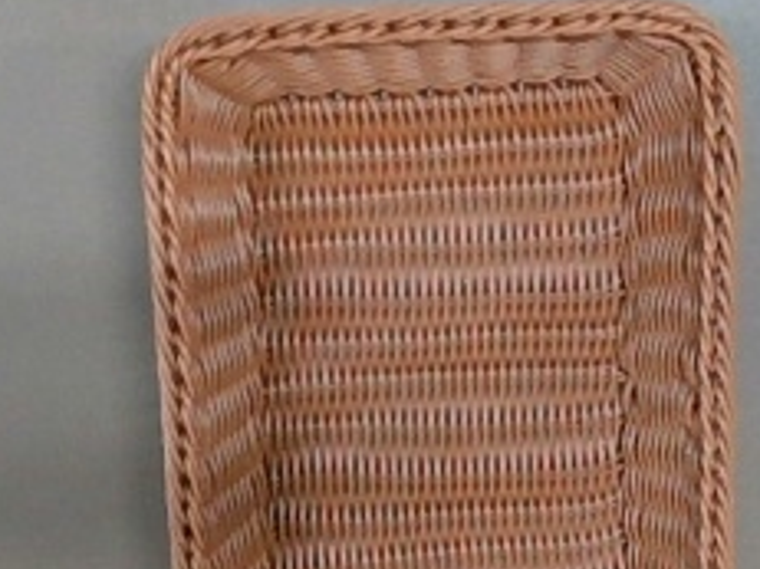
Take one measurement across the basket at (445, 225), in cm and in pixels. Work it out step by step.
True size ≈ 24.1 cm
Edges: (166, 407), (728, 380)
Size in pixels = sqrt((728 - 166)^2 + (407 - 380)^2) = 563 px
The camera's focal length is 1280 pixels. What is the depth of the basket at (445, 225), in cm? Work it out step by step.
Distance from the camera = focal length * true size / size in pixels = 1280 * 24.1 / 563 = 54.8 cm
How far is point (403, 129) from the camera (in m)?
0.58
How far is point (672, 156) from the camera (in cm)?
55.4
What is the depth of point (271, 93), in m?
0.57
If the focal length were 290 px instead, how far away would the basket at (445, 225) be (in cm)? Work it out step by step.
Distance from the camera = focal length * true size / size in pixels = 290 * 24.1 / 563 = 12.4 cm
